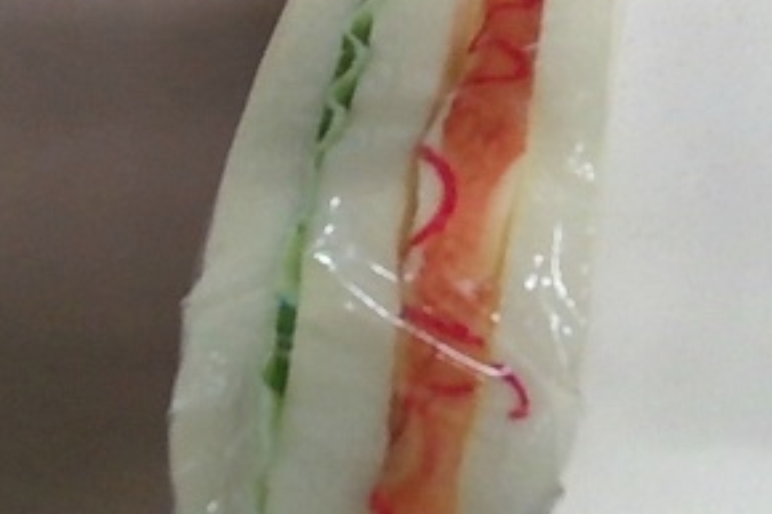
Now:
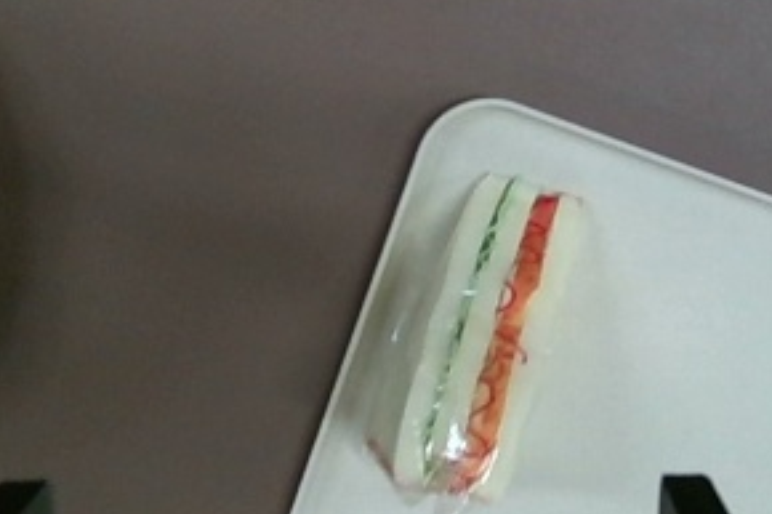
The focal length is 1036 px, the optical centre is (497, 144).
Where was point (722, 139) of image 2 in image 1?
out of view
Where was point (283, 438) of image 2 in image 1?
hidden
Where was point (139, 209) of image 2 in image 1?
out of view
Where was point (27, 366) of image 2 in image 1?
out of view
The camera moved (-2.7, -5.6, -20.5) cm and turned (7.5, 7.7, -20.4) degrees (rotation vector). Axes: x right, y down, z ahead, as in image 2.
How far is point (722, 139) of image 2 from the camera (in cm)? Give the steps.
Same point in image 1: out of view, so can't triangulate
Estimated depth ≈ 47.9 cm
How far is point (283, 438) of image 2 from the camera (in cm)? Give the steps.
Same point in image 1: hidden, so can't triangulate
Estimated depth ≈ 50.0 cm
